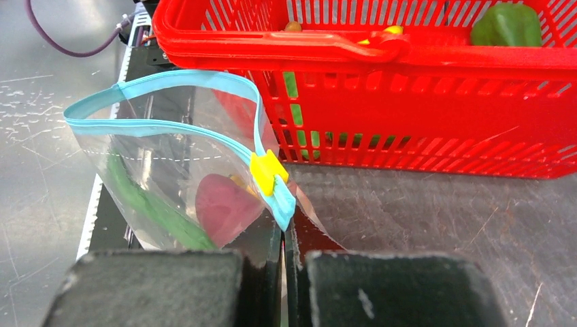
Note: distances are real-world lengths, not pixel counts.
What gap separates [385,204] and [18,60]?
2.192ft

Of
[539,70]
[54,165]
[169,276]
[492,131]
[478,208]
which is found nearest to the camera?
[169,276]

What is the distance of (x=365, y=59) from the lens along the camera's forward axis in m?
0.168

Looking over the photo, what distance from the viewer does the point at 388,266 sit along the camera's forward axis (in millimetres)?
33

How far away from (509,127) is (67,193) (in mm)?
523

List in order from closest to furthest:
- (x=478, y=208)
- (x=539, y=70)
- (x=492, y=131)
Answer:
1. (x=539, y=70)
2. (x=492, y=131)
3. (x=478, y=208)

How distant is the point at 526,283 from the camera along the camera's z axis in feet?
1.062

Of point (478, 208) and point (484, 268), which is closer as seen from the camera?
point (484, 268)

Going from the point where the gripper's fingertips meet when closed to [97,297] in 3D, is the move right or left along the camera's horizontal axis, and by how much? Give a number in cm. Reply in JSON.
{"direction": "left", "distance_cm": 1.9}

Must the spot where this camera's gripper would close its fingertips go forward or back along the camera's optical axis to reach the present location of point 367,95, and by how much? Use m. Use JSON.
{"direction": "forward", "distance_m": 0.079}

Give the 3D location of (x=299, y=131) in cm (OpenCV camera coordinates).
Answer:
(1.3, -3.4, 30.6)

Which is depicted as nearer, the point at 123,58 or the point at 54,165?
the point at 54,165

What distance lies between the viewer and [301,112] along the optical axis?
26.2 centimetres

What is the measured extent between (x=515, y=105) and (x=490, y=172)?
0.545ft

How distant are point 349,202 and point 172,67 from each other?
36.4cm

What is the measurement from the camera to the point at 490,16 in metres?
0.402

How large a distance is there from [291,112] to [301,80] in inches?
2.09

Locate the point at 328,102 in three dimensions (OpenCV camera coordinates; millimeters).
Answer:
(35, -51, 243)

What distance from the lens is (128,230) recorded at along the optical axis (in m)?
0.375

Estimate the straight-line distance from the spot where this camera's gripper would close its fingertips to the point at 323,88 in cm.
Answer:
11.0

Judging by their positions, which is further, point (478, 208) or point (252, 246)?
point (478, 208)

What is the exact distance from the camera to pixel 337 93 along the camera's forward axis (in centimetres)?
22.9

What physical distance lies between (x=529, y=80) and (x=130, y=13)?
63.7 cm

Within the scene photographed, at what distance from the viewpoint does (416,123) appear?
10.24 inches

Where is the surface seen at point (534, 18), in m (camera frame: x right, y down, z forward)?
(0.331, -0.195, 0.390)

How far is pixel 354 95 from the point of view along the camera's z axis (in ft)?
0.754

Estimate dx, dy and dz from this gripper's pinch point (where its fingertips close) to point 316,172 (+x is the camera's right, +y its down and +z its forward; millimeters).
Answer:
(41, -7, 246)
